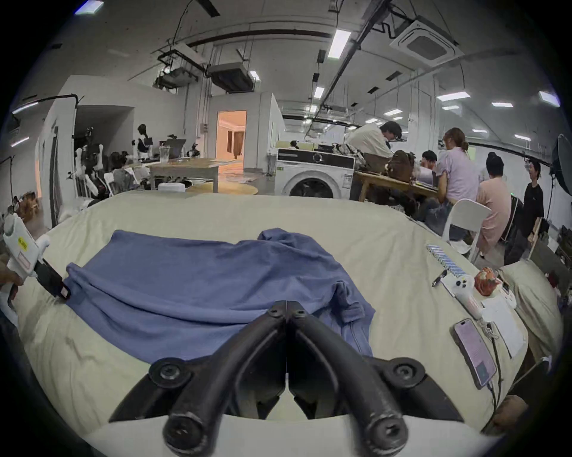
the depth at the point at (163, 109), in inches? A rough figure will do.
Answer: Estimated at 136 in.
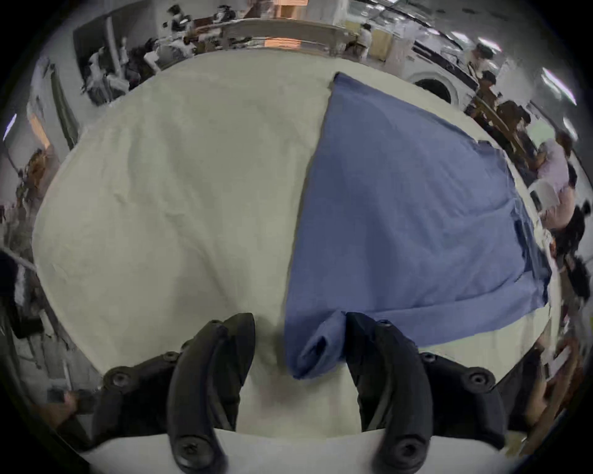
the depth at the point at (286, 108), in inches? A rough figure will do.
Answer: Estimated at 8 in.
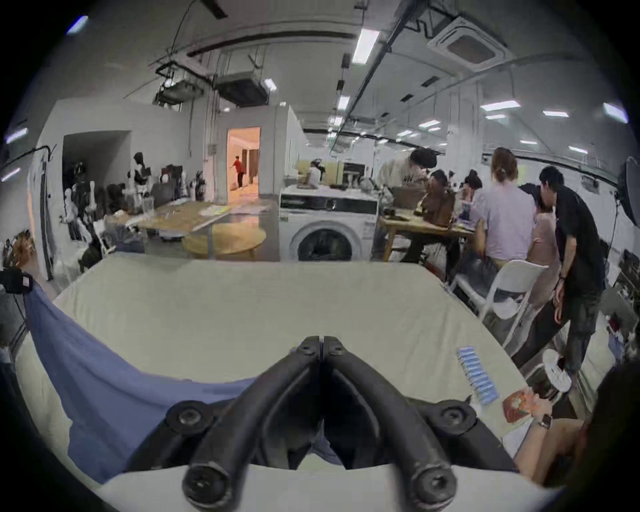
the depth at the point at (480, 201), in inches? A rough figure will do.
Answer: Estimated at 31 in.
